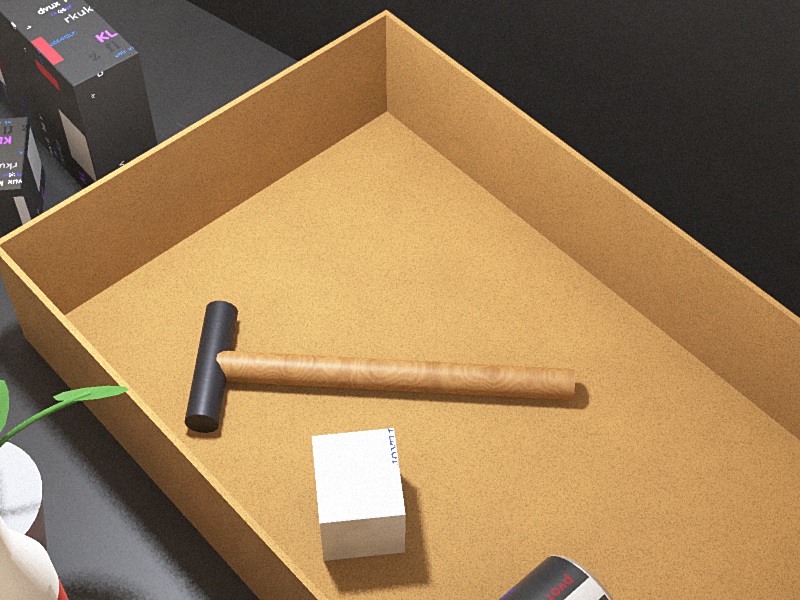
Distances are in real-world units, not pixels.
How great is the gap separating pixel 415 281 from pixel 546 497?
22.9 cm

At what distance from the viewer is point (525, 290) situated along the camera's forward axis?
1138 millimetres

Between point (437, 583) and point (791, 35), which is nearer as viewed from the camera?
point (437, 583)

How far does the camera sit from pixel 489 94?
111.7cm

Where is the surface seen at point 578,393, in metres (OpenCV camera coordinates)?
(0.143, 0.075, 1.075)

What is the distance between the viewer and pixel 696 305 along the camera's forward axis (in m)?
1.056

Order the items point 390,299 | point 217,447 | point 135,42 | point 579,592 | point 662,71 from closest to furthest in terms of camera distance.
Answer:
point 579,592
point 217,447
point 390,299
point 662,71
point 135,42

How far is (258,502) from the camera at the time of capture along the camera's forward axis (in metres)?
1.015

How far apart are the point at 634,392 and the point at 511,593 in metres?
0.238

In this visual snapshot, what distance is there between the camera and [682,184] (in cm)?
130.6

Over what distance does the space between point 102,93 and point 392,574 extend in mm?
453

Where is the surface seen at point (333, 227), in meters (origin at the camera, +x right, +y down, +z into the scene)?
(-0.058, -0.064, 1.180)

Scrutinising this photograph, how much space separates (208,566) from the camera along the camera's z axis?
0.986m

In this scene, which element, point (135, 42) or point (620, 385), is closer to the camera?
point (620, 385)

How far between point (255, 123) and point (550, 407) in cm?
34.5

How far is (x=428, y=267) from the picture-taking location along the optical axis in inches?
45.39

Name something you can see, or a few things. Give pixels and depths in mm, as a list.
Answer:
- box (359,494): 952 mm

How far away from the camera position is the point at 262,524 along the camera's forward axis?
100.4cm
